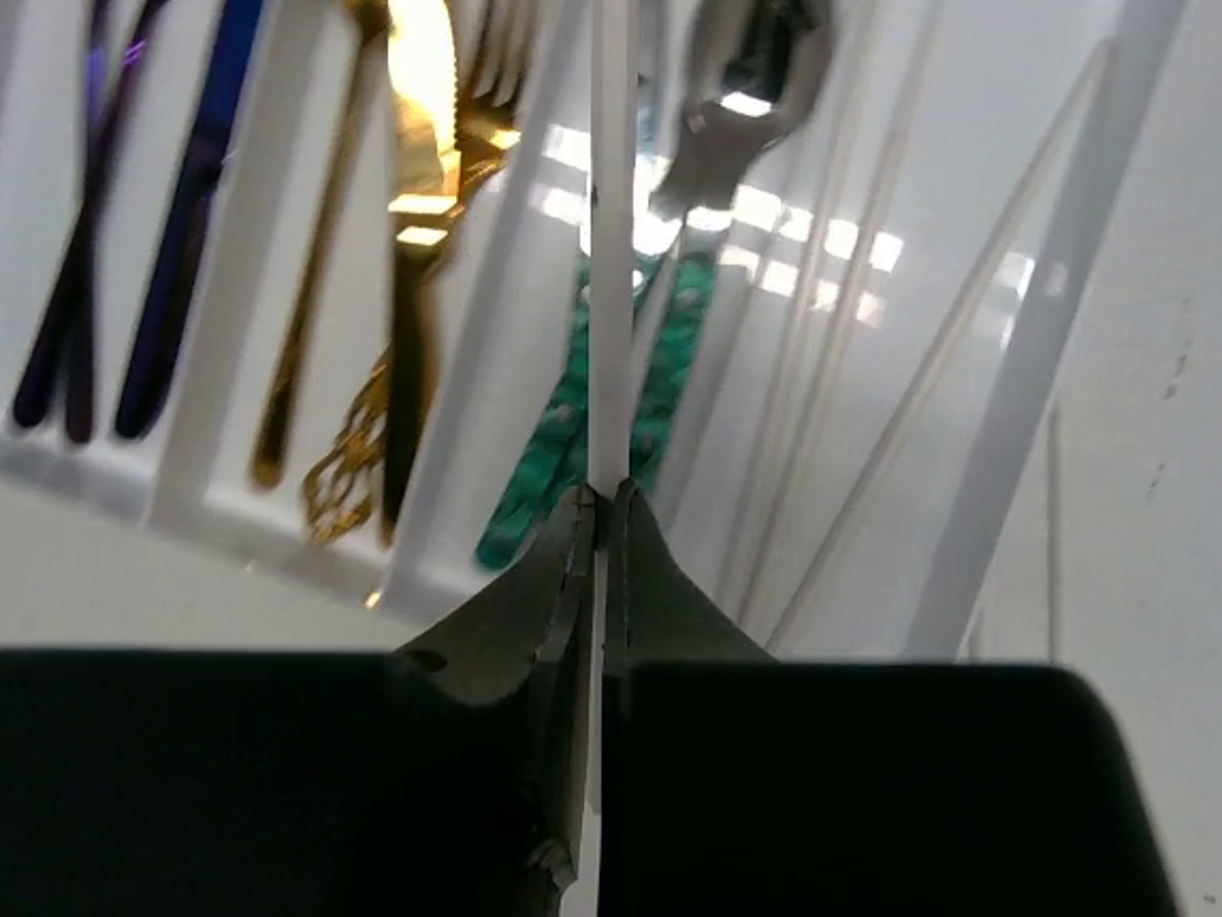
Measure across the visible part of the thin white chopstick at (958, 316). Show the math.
Physical size ≈ 22.0 cm
Edges: (779, 644), (1110, 40)
Apparent size = √((1110 − 779)² + (644 − 40)²) = 689 px
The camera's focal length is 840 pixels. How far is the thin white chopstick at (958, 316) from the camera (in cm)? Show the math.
Distance = focal length × physical size / apparent size = 840 × 22.0 / 689 = 26.8 cm
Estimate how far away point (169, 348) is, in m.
0.284
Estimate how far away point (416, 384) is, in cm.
27.7
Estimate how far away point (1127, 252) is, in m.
0.266
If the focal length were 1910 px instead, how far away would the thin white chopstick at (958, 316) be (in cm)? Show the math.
Distance = focal length × physical size / apparent size = 1910 × 22.0 / 689 = 61.0 cm
